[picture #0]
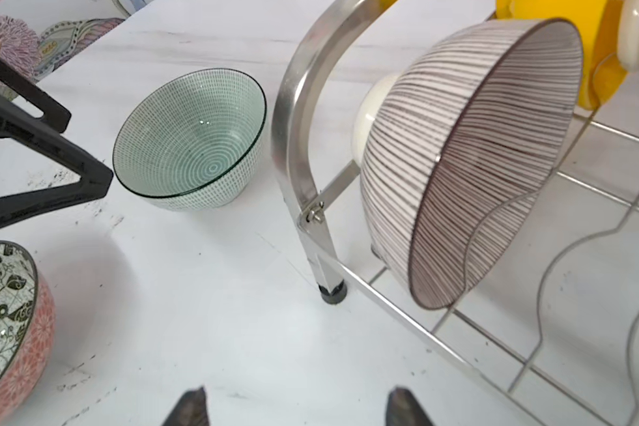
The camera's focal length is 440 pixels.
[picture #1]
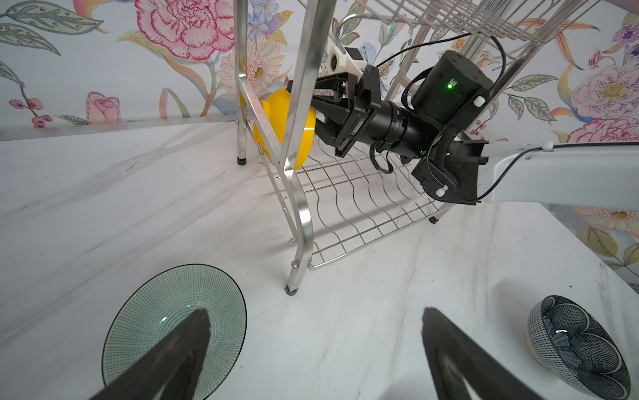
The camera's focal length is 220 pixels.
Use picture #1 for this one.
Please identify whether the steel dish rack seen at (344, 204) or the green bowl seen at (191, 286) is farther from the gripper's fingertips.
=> steel dish rack
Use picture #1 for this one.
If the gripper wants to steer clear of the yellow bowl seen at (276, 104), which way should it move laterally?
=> right
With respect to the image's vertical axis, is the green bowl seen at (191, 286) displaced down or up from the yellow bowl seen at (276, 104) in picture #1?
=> down
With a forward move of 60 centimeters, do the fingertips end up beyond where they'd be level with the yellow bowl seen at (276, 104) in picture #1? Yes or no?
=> yes
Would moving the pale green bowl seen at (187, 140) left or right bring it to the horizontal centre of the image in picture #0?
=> right
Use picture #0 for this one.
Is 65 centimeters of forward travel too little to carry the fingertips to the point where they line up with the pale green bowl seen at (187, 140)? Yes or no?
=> no
